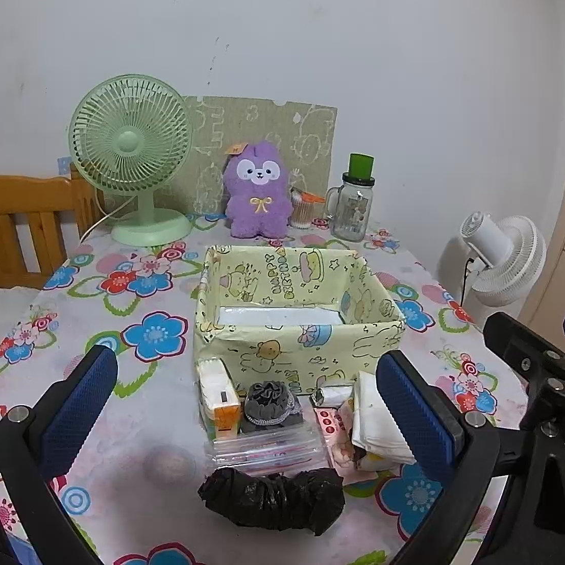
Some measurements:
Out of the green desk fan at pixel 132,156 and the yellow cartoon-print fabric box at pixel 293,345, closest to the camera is the yellow cartoon-print fabric box.
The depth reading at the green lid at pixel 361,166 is 59cm.
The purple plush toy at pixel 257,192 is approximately 13cm in width.
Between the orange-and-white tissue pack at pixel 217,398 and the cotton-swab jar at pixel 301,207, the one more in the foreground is the orange-and-white tissue pack.
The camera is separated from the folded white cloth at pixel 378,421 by 21cm.
